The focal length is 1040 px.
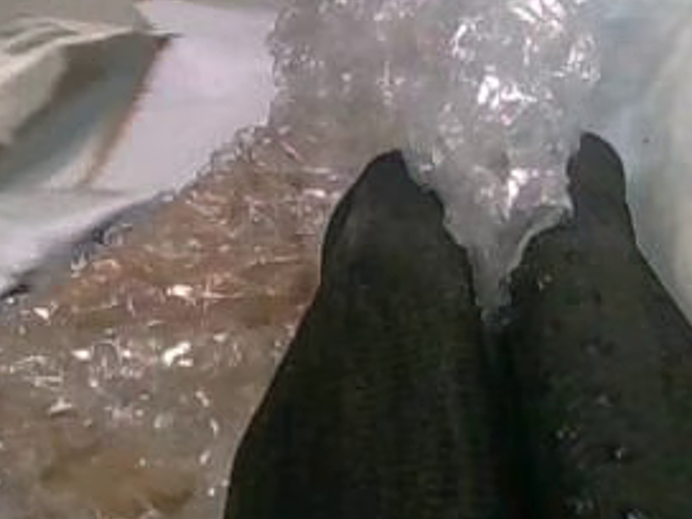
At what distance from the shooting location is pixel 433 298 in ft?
0.234

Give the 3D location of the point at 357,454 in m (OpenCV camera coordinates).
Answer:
(0.001, 0.011, 0.063)

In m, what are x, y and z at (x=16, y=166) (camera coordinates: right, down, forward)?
(-0.107, -0.031, 0.341)

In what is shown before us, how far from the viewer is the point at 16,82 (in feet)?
1.114

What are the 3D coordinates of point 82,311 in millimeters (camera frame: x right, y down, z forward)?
(-28, 5, 111)

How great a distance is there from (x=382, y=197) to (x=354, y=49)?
28 mm

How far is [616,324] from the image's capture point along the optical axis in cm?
6.9

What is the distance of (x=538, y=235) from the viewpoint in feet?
0.269

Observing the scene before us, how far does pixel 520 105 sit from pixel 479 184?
1.0 centimetres

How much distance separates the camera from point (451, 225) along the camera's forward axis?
0.282 feet

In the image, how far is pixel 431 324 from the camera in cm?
6.9

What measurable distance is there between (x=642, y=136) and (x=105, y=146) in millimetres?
254

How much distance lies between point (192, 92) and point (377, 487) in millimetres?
270

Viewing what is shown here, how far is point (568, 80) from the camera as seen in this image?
95 millimetres

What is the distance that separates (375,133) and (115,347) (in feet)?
0.118

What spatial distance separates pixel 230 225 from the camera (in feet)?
0.387

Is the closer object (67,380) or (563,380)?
(563,380)

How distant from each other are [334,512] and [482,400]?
0.012m

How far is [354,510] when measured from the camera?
2.41 inches

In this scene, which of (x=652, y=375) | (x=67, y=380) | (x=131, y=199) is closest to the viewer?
(x=652, y=375)

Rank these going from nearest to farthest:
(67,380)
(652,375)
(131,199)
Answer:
(652,375)
(67,380)
(131,199)

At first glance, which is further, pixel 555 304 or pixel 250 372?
pixel 250 372
